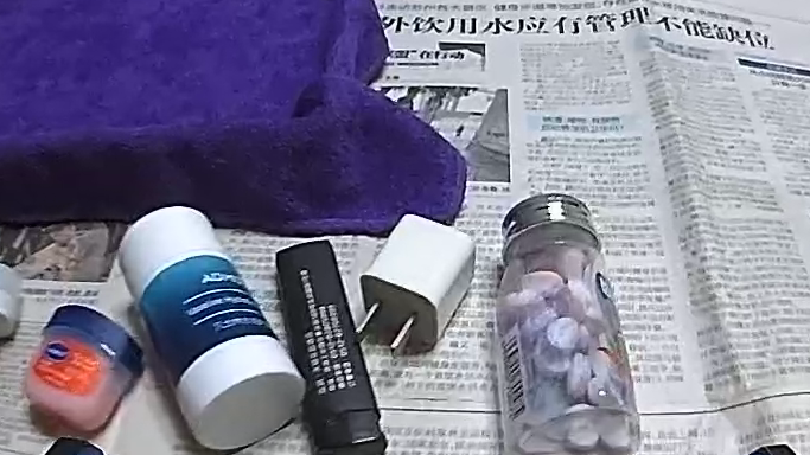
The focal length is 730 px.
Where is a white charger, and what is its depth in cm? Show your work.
Position in the image: (419, 277)
Endpoints: (389, 342), (438, 223)
Span in pixels = √((438 − 389)² + (342 − 223)²) = 129 px
Actual span ≈ 4.3 cm
Depth = focal length × actual span / span in pixels = 730 × 4.3 / 129 = 24.3 cm
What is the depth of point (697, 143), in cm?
29.0
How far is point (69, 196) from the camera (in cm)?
26.6
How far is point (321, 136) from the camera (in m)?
0.253
